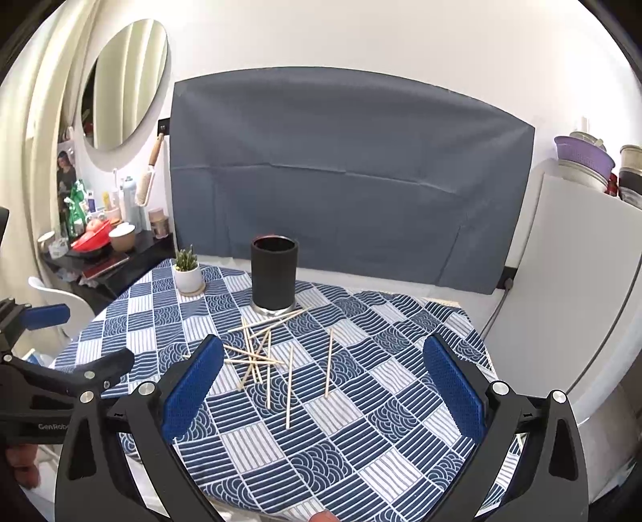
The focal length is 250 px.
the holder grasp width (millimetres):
103
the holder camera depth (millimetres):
532
